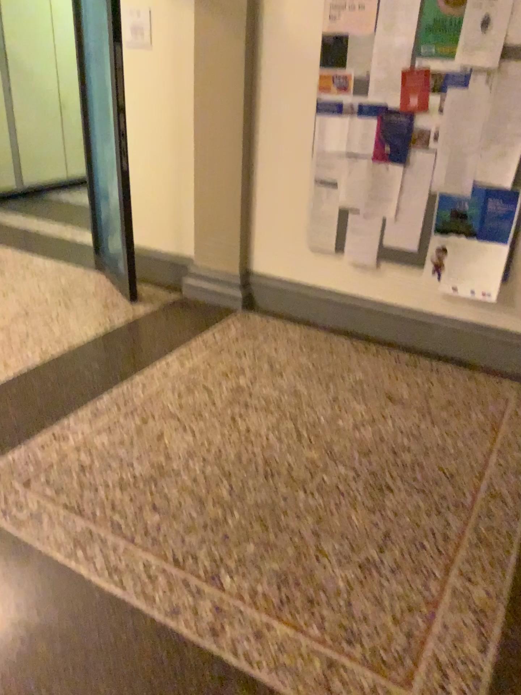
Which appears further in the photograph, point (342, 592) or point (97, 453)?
point (97, 453)

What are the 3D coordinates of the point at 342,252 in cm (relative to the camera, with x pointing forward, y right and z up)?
(352, 50, 53)

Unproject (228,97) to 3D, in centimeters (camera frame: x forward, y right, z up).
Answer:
(347, -19, 145)

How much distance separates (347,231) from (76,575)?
239 centimetres

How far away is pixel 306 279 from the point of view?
370 centimetres

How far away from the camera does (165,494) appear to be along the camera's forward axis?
229 cm

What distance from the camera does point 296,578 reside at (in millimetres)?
1933

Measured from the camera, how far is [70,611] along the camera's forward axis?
5.84 feet

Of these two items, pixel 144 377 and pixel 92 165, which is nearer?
pixel 144 377

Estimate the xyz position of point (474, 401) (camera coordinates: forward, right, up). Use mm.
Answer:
(3014, 1122, -322)

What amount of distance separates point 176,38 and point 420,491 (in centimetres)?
300

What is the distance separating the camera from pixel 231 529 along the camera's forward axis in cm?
213

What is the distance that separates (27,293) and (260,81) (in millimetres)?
2209

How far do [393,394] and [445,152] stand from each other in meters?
1.29

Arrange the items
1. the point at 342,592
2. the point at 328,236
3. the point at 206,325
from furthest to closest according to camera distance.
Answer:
the point at 206,325, the point at 328,236, the point at 342,592

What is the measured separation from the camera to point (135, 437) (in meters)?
2.63

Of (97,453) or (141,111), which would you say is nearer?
(97,453)

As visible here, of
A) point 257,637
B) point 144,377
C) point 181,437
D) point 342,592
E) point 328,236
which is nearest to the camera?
point 257,637

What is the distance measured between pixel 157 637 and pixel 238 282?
8.32 feet

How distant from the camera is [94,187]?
173 inches

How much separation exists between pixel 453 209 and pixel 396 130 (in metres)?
0.52

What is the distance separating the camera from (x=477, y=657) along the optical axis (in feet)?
5.55

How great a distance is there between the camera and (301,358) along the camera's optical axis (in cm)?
341
